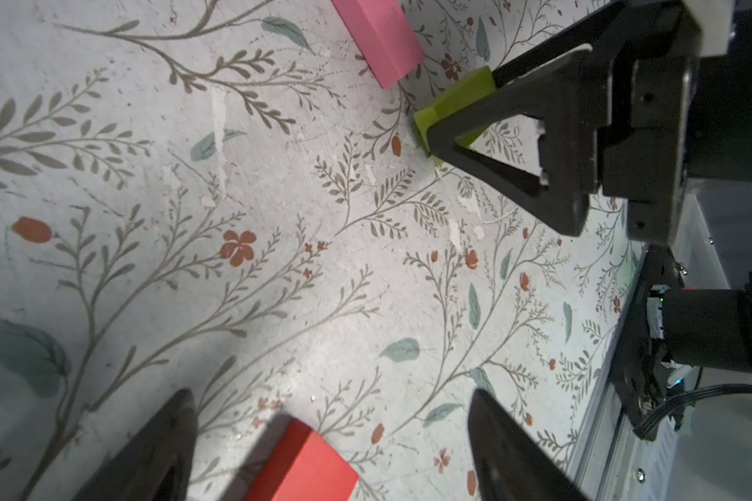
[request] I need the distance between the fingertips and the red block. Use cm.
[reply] Estimated at 4.9 cm.
